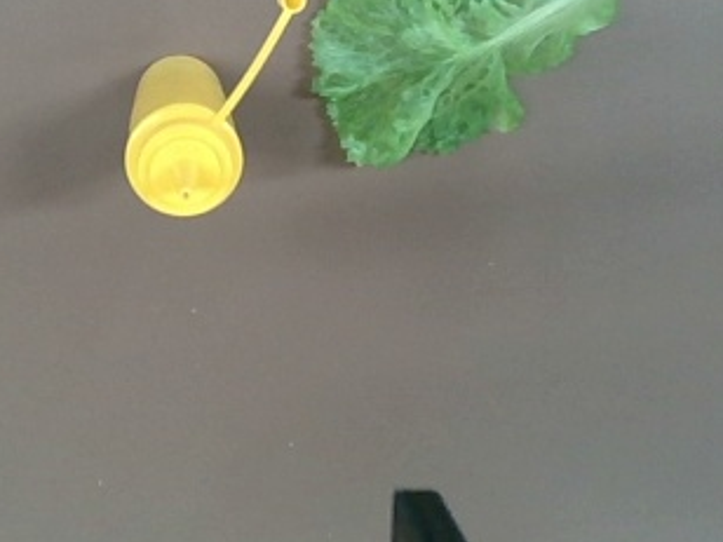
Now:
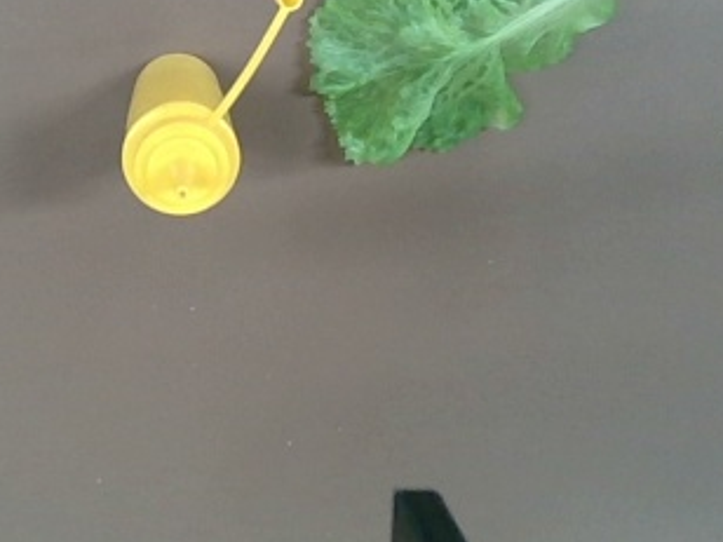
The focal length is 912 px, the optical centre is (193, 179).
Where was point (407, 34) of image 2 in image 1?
[408, 36]
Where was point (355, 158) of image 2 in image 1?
[357, 160]
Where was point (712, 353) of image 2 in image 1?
[712, 355]
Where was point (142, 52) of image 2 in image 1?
[144, 54]
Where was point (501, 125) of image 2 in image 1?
[502, 127]
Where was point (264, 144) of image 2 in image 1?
[266, 146]
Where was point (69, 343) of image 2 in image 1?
[71, 344]
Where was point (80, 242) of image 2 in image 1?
[83, 244]
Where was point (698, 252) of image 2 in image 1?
[698, 254]
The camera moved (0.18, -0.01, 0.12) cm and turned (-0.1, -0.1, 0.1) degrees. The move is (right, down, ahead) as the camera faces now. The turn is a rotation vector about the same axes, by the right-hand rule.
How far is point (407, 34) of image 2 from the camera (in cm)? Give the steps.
Match in image 1: (408, 36)
Lens distortion: small
With the camera's turn undone = (408, 36) rotated by (0.1, 0.1, -0.1) degrees = (409, 34)
Shift in x = 409 - 407 = 2 px, too small to triangulate
Estimated depth ~ 47.5 cm
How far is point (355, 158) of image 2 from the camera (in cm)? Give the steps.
Match in image 1: (357, 160)
Lens distortion: small
With the camera's turn undone = (357, 160) rotated by (0.1, 0.1, -0.1) degrees = (359, 158)
Shift in x = 359 - 355 = 4 px, too small to triangulate
Estimated depth ~ 49.7 cm
